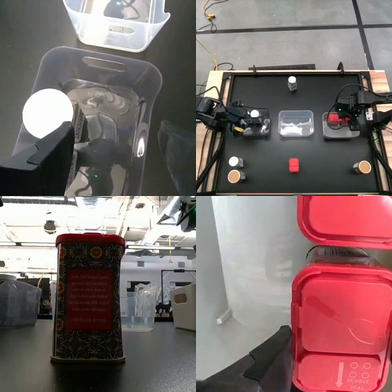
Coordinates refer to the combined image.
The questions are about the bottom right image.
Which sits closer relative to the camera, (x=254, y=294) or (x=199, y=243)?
(x=199, y=243)

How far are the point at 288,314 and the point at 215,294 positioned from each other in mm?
59

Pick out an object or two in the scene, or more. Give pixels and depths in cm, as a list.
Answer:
- red packet (346, 327): 9.2 cm

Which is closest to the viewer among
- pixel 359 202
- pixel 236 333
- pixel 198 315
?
pixel 359 202

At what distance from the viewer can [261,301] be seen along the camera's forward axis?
19.1 centimetres

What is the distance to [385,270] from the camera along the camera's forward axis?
8.4 centimetres

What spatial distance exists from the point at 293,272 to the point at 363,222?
10.1cm

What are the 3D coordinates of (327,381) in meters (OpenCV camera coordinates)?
(0.016, 0.041, 0.101)

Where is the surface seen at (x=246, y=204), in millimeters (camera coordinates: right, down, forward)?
(-34, -66, 167)

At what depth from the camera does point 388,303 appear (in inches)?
3.38

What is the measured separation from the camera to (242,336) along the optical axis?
185mm

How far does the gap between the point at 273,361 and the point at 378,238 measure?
0.201 feet

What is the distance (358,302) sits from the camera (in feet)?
0.288

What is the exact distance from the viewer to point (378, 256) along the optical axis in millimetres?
156

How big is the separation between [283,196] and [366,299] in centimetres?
11.0

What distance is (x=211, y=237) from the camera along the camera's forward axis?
170 mm

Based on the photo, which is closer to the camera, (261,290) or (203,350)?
(203,350)

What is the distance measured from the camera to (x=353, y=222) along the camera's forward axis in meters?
0.082
